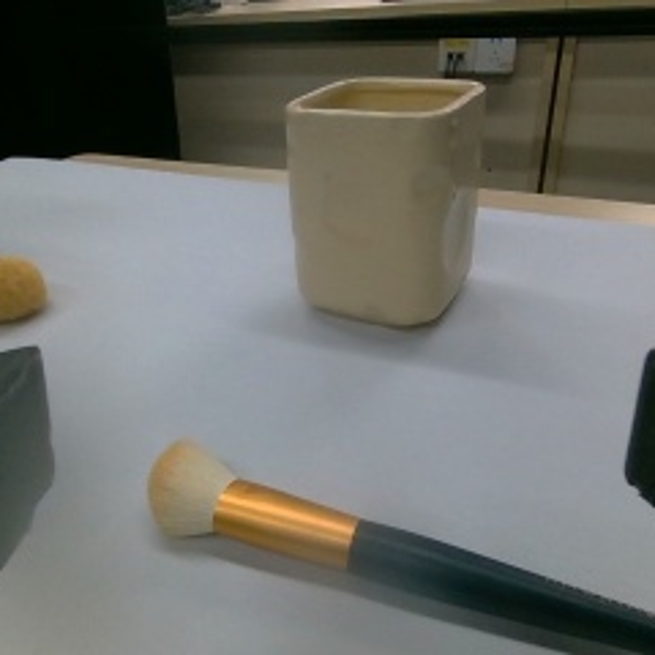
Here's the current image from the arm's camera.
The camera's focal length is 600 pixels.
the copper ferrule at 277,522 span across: 1.7 centimetres
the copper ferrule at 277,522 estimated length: 4.3 centimetres
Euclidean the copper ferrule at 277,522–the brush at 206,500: 2.5 centimetres
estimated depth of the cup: 25.2 centimetres
